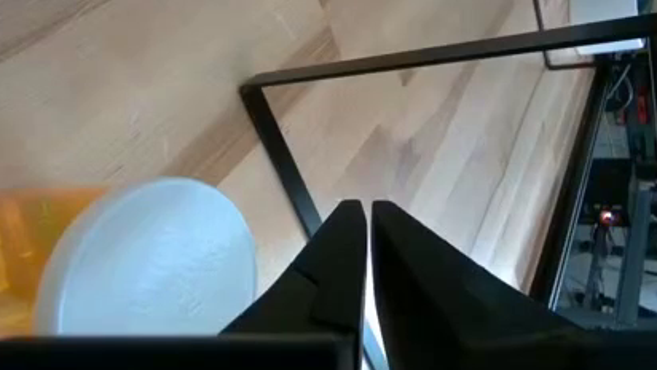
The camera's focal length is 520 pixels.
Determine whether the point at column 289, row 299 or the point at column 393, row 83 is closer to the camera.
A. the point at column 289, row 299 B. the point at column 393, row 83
A.
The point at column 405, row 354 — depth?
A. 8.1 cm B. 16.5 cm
A.
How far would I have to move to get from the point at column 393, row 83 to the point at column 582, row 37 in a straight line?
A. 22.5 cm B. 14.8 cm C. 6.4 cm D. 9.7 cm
B.
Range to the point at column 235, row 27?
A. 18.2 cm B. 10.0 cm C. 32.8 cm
A.
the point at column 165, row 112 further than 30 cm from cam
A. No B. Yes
A.
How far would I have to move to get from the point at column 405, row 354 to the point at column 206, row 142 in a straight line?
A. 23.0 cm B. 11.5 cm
B.
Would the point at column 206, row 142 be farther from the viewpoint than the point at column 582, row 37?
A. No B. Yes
B.
